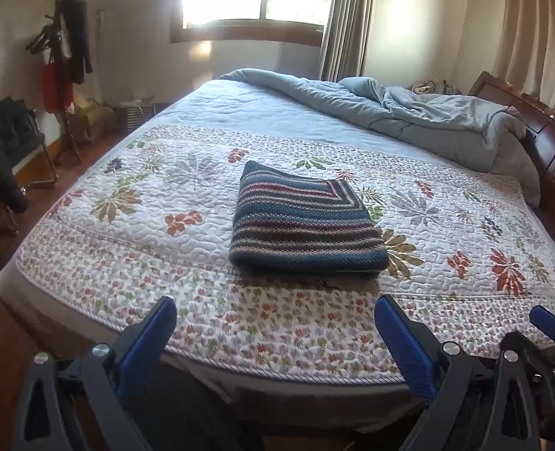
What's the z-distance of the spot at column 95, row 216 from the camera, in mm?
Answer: From the lens, the spot at column 95, row 216 is about 431 mm away.
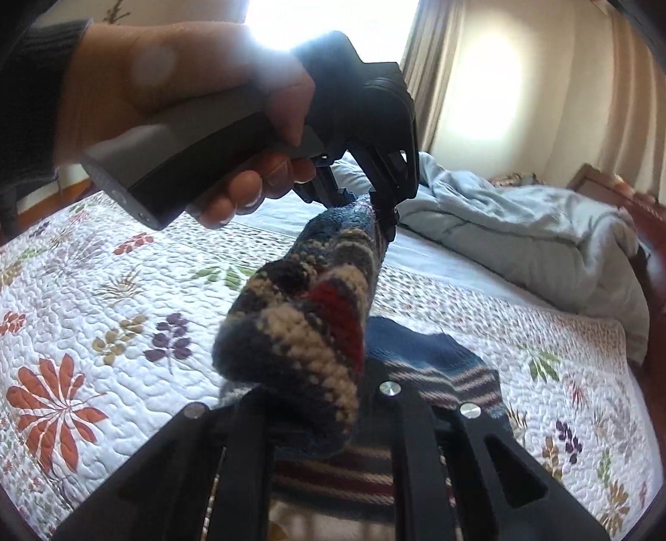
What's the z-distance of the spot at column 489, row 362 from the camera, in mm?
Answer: From the lens, the spot at column 489, row 362 is about 369 mm away.
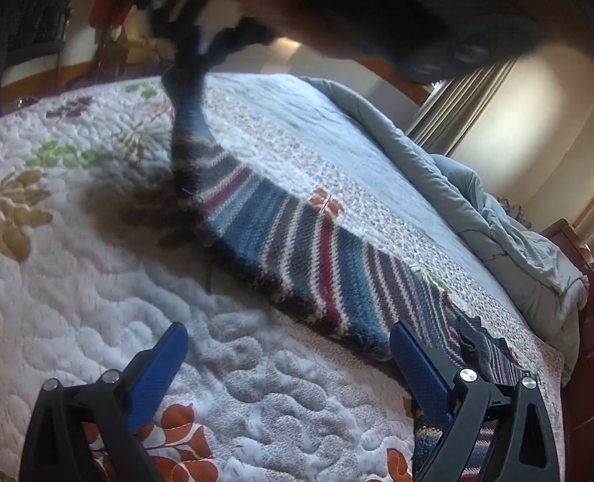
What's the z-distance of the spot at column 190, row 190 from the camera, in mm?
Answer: From the lens, the spot at column 190, row 190 is about 192 mm away.
